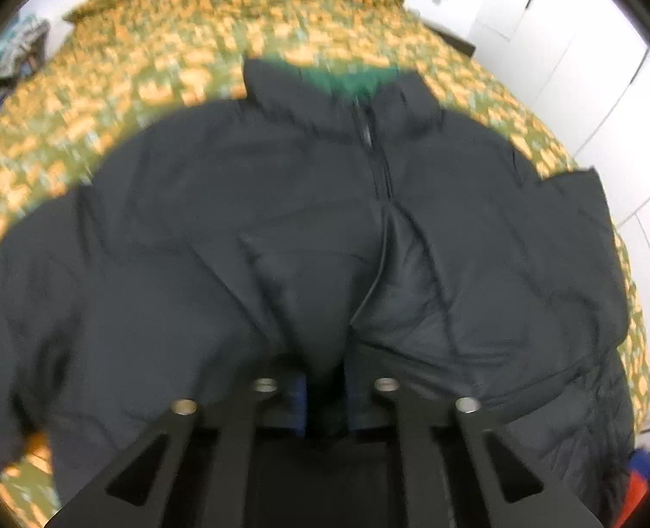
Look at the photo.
**Question:** Is pixel (349, 320) nearer to the point the photo was taken from than pixel (194, 186)?
(a) Yes
(b) No
**Answer:** (a)

**Question:** Let me know the depth of pixel (454, 280).
(a) 47.7 cm
(b) 14.6 cm
(c) 86.2 cm
(d) 26.4 cm
**Answer:** (b)

**Question:** In three-dimensional space, how far apart are pixel (377, 417) and pixel (454, 280)?
(a) 3.6 cm
(b) 10.5 cm
(c) 6.1 cm
**Answer:** (b)

**Question:** Which one is deeper in the image, pixel (377, 417) or pixel (127, 269)?
(a) pixel (377, 417)
(b) pixel (127, 269)
**Answer:** (b)

**Question:** What's the depth of pixel (508, 375) in this frame?
(a) 52.5 cm
(b) 12.4 cm
(c) 25.5 cm
(d) 108.3 cm
**Answer:** (b)

**Question:** What distance separates pixel (324, 237) from the camera?
(a) 14.6 cm
(b) 7.2 cm
(c) 3.5 cm
**Answer:** (a)

